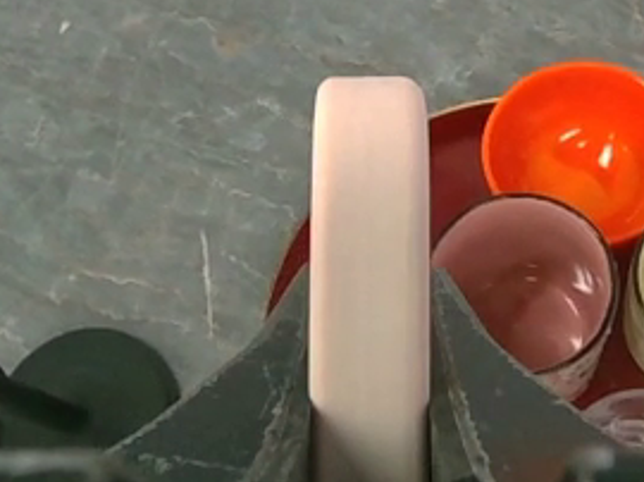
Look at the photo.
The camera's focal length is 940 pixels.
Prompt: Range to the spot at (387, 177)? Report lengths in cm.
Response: 9.7 centimetres

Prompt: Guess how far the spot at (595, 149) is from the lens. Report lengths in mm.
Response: 521 millimetres

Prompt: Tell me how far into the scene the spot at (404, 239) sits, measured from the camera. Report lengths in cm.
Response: 9.5 centimetres

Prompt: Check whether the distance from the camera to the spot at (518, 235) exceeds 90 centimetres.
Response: no

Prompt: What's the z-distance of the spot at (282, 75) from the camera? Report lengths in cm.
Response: 62.4 centimetres

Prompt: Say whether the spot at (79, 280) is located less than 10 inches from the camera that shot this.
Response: no

